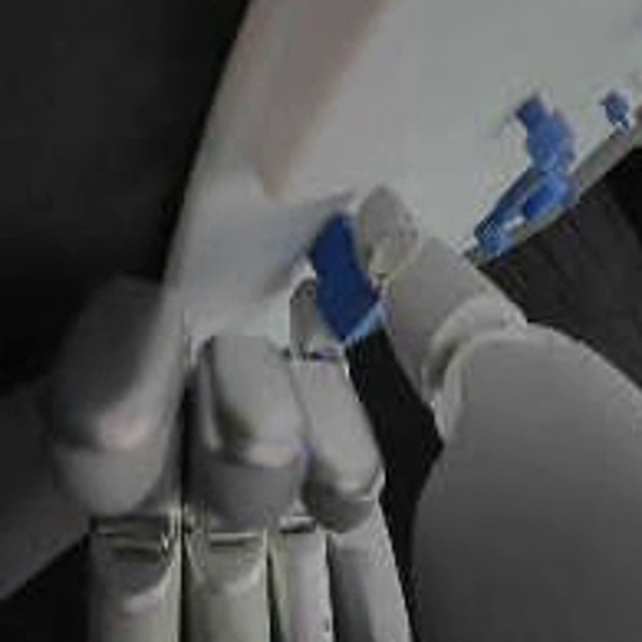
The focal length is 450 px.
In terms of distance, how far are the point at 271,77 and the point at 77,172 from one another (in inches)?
1.32

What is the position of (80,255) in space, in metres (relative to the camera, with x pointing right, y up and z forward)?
(-0.047, 0.011, 0.082)

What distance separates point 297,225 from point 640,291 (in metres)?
2.204

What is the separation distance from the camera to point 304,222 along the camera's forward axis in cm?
11.6

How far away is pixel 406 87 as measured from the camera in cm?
7.0

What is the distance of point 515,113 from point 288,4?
0.079m

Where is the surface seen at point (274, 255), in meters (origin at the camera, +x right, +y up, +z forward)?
(-0.013, 0.014, 0.122)

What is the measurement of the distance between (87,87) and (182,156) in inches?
1.00

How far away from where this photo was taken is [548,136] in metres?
0.101

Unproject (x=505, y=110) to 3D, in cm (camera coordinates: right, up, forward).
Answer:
(4.6, 4.6, 10.7)

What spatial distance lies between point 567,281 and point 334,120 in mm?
1588

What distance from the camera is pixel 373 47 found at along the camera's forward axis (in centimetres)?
5.6

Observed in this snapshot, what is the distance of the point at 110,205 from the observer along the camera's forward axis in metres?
0.078

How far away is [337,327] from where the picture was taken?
0.121 meters

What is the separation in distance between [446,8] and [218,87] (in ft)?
0.121

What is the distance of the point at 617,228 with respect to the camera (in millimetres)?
1811

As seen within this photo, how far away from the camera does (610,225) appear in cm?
178.2

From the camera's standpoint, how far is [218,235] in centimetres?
9.4
